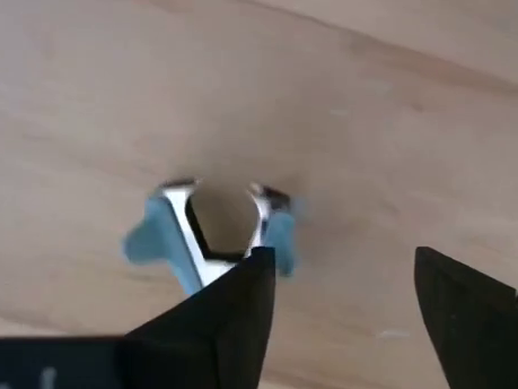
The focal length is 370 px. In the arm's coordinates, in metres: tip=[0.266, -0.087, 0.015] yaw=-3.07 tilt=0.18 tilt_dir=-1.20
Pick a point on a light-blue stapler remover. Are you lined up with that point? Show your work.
Light-blue stapler remover: at (184, 235)
Spot straight below the gripper: (345, 238)
Gap right in the picture ≈ -0.054 m
Gap up in the picture ≈ 0.007 m
Picture right, in the arm's axes = (cos(yaw), sin(yaw)) = (cos(-3.07), sin(-3.07)) = (-0.997, -0.072)
Picture up, in the arm's axes = (-sin(yaw), cos(yaw)) = (0.072, -0.997)
Move = gap right × picture right + gap up × picture up = -0.054 × (-0.997, -0.072) + 0.007 × (0.072, -0.997) = (0.054, -0.003) m
Goal = tip + move = (0.266, -0.087) + (0.054, -0.003) = (0.320, -0.090) m
Distance to move = √(0.054² + (-0.003)²) = 0.054 m
Lined up (within 0.02 m)? 0.054 ≥ 0.02, so no
